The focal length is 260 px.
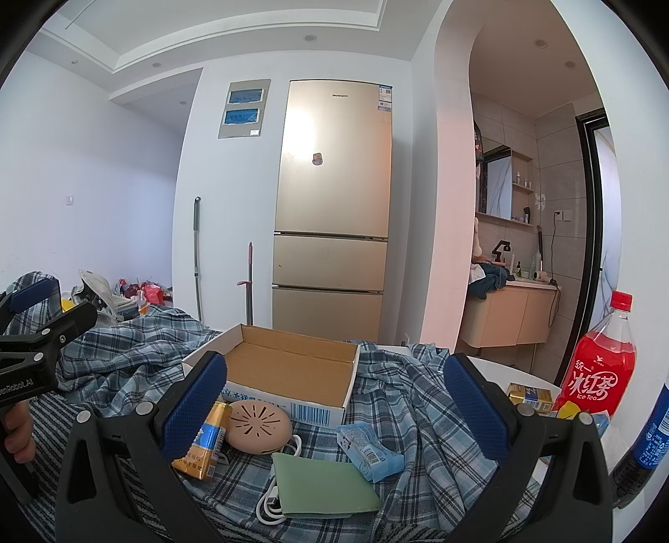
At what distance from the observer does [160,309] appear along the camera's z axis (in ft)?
1.68

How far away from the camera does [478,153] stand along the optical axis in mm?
1204

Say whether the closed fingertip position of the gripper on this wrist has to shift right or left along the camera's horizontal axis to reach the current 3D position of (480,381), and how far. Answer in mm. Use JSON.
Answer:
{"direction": "right", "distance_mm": 53}

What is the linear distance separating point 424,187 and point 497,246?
2.396 feet

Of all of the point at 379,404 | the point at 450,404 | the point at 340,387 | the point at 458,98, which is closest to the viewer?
the point at 450,404

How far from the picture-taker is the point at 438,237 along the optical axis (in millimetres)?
1235

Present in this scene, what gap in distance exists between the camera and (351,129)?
1074 mm

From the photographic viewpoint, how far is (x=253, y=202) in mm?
1630

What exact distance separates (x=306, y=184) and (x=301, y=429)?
1.05m

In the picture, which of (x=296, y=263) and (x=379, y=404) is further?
(x=296, y=263)

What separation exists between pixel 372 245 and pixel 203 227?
1231mm

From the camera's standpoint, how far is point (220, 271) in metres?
1.71

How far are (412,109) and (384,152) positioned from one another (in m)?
0.83

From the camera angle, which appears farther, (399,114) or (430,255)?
(399,114)

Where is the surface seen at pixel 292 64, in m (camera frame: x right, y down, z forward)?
(-0.321, -1.655, 1.443)

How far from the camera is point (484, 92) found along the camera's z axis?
141.2 centimetres

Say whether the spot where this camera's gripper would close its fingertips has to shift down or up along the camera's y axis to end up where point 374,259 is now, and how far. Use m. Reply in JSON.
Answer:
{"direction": "up", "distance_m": 0.128}

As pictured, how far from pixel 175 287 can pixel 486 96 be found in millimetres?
2995

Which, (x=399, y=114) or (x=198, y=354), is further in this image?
(x=399, y=114)

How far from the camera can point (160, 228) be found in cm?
294.7

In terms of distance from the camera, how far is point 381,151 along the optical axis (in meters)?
1.10

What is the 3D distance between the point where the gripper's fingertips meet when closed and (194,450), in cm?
18.4

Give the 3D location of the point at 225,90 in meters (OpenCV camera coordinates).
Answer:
(-0.837, -1.470, 1.465)

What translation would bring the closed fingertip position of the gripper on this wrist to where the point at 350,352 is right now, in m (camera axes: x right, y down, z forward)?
(0.029, 0.096, 0.323)

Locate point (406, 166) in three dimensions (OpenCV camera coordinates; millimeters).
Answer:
(505, -779, 1614)

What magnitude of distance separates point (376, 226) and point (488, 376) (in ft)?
2.84

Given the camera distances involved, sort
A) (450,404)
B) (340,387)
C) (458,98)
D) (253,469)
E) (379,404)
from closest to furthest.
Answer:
(253,469), (450,404), (379,404), (340,387), (458,98)
